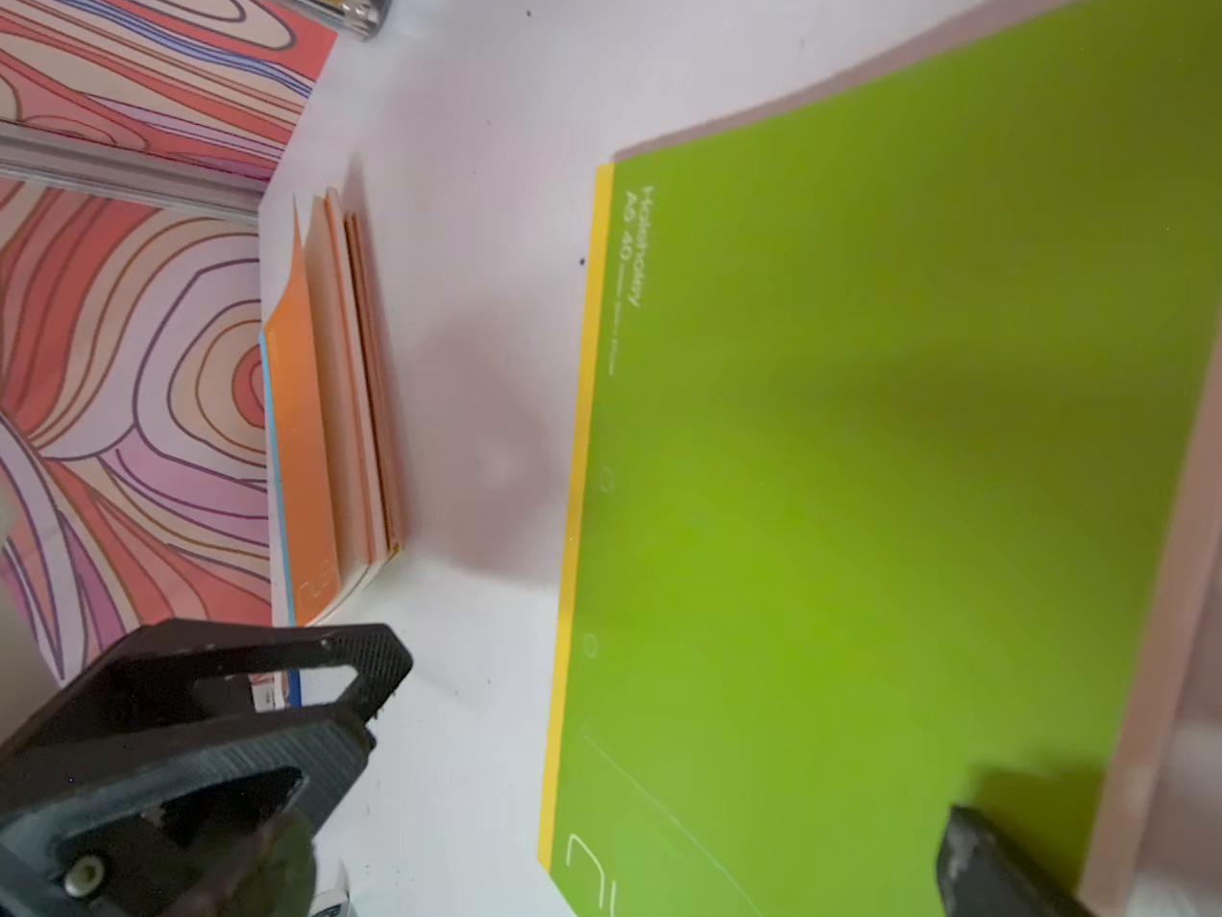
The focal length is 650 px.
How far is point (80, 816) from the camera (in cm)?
14.6
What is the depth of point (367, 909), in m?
0.42
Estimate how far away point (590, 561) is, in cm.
20.1
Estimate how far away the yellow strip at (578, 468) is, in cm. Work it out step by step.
Real size: about 22.1 cm
Edges: (542, 865), (606, 165)
Apparent size = sqrt((606 - 542)^2 + (865 - 165)^2) = 703 px
Depth = focal length * real size / apparent size = 650 * 22.1 / 703 = 20.4 cm
